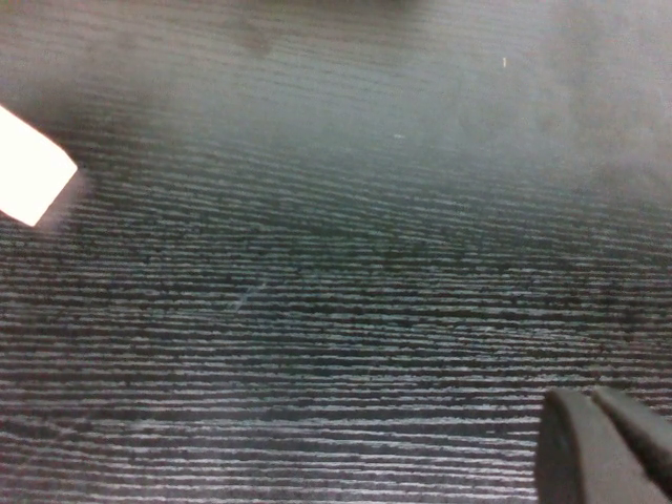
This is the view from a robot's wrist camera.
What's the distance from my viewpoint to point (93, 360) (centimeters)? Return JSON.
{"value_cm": 30.0}
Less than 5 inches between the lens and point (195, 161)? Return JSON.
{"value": false}
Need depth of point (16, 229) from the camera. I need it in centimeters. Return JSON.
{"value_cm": 29.9}
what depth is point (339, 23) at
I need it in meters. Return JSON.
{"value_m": 0.349}
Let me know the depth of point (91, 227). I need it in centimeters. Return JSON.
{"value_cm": 30.7}
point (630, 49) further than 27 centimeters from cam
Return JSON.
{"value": true}
